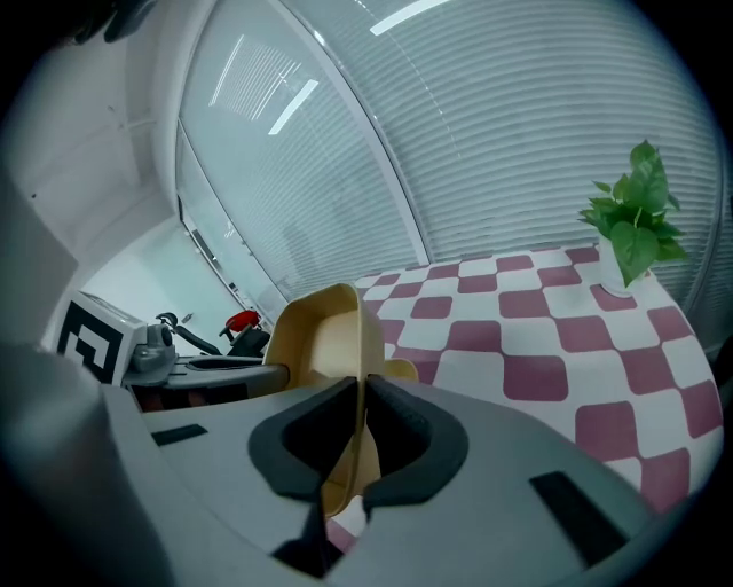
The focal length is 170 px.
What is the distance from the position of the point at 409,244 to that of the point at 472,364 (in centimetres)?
40.1

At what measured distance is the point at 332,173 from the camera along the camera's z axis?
0.49m

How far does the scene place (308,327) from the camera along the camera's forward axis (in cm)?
18.0

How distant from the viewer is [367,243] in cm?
60.4

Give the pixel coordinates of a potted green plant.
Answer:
[629,224]

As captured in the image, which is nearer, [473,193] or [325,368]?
[325,368]

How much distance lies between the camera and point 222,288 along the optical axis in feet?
7.56

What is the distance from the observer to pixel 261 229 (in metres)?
0.85

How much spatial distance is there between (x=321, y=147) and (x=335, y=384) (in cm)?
61.9

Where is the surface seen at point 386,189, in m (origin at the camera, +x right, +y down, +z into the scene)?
(0.060, -0.284, 0.449)

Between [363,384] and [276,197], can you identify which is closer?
[363,384]

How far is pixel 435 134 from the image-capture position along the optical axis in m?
0.31

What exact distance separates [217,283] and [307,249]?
253.2 centimetres

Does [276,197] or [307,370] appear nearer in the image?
[307,370]

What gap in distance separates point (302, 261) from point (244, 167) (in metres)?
0.55

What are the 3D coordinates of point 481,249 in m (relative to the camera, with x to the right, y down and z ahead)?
(0.323, -0.112, 0.423)

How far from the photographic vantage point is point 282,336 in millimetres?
160

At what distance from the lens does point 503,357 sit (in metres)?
0.19
